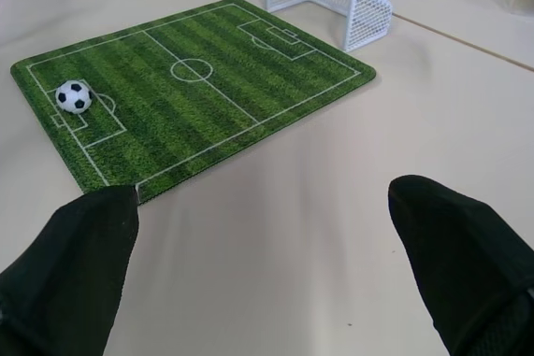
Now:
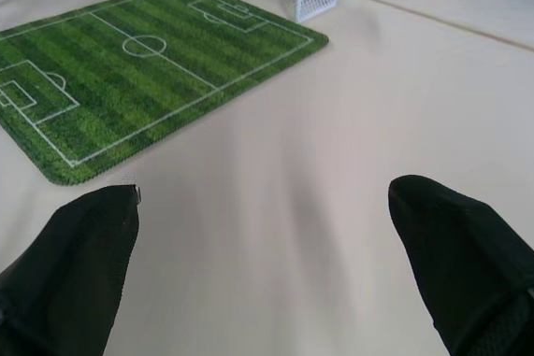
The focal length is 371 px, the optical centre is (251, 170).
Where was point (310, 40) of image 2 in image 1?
[356, 73]
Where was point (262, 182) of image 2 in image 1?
[293, 230]
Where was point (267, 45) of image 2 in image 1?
[311, 76]
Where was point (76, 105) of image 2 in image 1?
[123, 130]
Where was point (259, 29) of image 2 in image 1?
[305, 57]
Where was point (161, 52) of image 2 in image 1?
[207, 78]
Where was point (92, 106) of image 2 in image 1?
[137, 133]
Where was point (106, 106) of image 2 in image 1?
[150, 133]
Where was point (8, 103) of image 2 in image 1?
[63, 124]
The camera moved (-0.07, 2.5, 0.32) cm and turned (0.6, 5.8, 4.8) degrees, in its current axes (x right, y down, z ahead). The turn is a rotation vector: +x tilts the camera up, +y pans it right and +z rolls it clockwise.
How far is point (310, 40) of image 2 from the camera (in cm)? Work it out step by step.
Match in image 1: (356, 73)
Lens distortion: small
With the camera's turn undone = (356, 73) rotated by (-0.6, -5.8, -4.8) degrees = (308, 73)
Disparity in y = 73 − 40 = 33 px
Pixels from centre = 73 − 170 = -97 px
Depth = (focal length × move down − pixels from centre × move ahead) ÷ disparity = (371 × 2.5 − (-97) × 0.32) ÷ 33 = (927.5 − (-31.04)) ÷ 33 = 958.54 ÷ 33 = 29.0 cm
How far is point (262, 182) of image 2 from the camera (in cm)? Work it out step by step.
Match in image 1: (293, 230)
Lens distortion: small
With the camera's turn undone = (293, 230) rotated by (-0.6, -5.8, -4.8) degrees = (260, 231)
Disparity in y = 231 − 182 = 49 px
Pixels from centre = 231 − 170 = 61 px
Depth = (focal length × move down − pixels from centre × move ahead) ÷ disparity = (371 × 2.5 − 61 × 0.32) ÷ 49 = (927.5 − 19.52) ÷ 49 = 907.98 ÷ 49 = 18.5 cm
